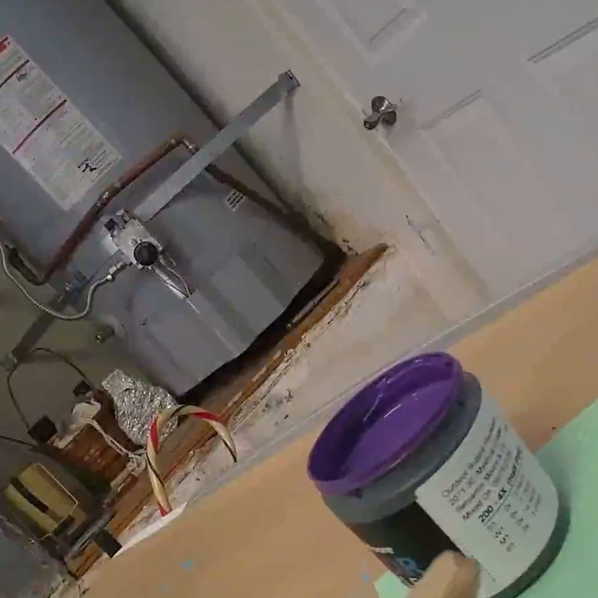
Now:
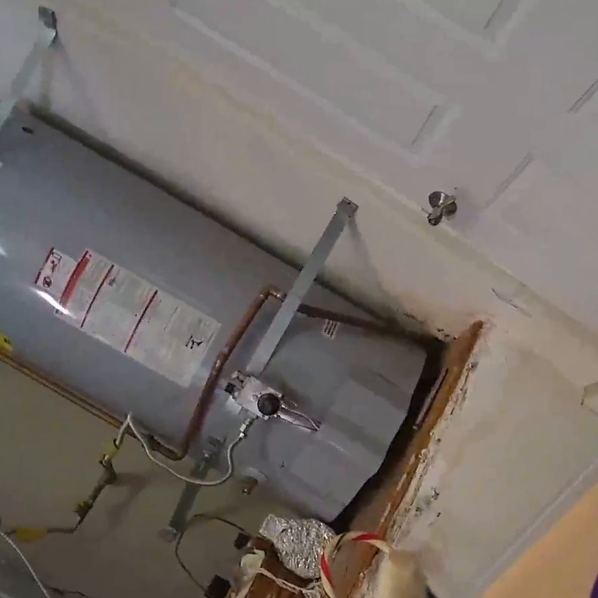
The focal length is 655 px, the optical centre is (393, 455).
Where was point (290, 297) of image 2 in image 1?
[202, 152]
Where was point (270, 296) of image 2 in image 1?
[181, 145]
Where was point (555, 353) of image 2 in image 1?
[448, 299]
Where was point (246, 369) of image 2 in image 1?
[133, 211]
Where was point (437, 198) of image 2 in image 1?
[379, 104]
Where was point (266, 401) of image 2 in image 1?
[144, 249]
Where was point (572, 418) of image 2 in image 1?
hidden
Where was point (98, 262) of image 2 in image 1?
[14, 52]
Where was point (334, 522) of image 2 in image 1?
[182, 396]
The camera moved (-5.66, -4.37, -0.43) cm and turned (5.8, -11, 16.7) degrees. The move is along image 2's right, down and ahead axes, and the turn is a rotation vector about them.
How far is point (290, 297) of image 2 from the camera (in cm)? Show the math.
In image 1: (202, 152)
Lens distortion: too large to triangulate
Depth ≈ 164.9 cm
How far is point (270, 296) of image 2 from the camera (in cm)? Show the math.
In image 1: (181, 145)
Lens distortion: too large to triangulate
Depth ≈ 166.6 cm
